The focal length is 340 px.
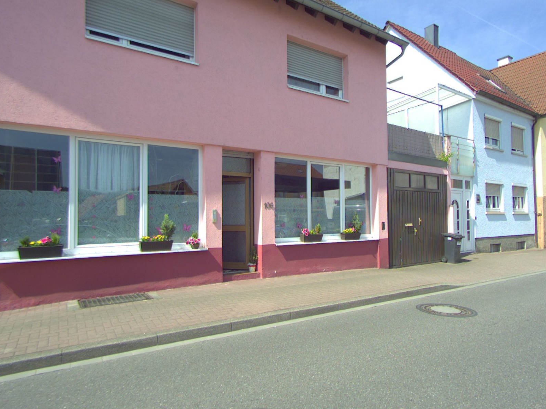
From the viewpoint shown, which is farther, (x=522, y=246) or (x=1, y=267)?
(x=522, y=246)

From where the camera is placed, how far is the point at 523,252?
44.6 feet

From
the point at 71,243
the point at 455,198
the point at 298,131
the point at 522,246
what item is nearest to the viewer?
the point at 71,243

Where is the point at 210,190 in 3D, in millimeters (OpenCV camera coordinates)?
(-1253, -267, 6695)

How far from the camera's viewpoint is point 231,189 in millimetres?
7849

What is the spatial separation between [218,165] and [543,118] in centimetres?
1796

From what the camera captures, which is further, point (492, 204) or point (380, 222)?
point (492, 204)

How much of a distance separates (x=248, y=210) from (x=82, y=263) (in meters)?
3.52

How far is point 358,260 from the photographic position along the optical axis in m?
9.04

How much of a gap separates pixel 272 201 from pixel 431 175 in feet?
21.9

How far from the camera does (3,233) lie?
4981 mm

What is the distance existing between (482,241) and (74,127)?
1466cm

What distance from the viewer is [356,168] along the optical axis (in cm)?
998

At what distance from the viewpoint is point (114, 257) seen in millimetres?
5652

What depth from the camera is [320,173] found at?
11.4 meters

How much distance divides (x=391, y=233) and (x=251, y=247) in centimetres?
456

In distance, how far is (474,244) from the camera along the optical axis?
44.0 feet

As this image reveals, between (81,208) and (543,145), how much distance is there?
66.2ft

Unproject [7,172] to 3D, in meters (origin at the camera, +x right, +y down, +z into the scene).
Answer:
(-4.91, -0.57, 6.06)

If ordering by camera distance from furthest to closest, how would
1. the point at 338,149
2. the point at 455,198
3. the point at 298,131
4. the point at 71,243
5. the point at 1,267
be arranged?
the point at 455,198, the point at 338,149, the point at 298,131, the point at 71,243, the point at 1,267

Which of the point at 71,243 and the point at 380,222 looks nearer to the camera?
the point at 71,243

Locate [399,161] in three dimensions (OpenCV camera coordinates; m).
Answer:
(3.74, -1.22, 10.09)

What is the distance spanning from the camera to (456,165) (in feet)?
41.6
